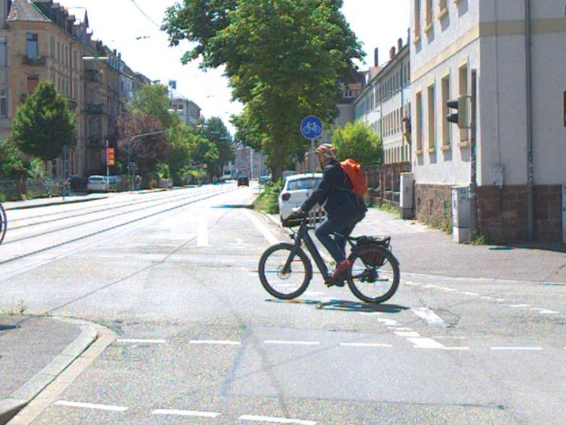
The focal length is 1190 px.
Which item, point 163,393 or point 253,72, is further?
point 253,72

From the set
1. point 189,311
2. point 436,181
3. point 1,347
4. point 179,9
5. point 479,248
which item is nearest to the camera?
point 1,347

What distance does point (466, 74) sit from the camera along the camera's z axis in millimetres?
25849

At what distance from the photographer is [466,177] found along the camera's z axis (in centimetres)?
2545

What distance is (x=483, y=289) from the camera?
1618cm

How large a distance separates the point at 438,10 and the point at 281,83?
23.2 meters

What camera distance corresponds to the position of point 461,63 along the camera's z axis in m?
25.5

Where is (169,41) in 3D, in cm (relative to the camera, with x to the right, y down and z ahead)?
(-583, -835, 6101)

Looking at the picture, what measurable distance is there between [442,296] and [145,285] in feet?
13.8

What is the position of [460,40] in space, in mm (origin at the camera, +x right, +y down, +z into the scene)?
(3817, -3521, 25432)

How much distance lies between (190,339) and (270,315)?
2.10 meters

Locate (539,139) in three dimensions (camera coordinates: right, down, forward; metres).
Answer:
(4.95, -1.35, 22.90)

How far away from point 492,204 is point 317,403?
51.0ft

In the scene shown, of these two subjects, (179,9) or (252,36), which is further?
(179,9)

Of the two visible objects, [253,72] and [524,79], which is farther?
[253,72]

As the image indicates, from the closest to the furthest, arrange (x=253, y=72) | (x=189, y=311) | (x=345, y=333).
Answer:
(x=345, y=333) < (x=189, y=311) < (x=253, y=72)

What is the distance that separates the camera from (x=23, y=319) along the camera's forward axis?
39.3 feet

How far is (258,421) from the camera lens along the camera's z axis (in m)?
7.63

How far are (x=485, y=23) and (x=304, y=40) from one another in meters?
30.0

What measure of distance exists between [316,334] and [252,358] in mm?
1622

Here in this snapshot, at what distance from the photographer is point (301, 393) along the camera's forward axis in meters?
8.69

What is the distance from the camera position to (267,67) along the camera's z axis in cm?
5213

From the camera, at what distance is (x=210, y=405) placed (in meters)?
8.18
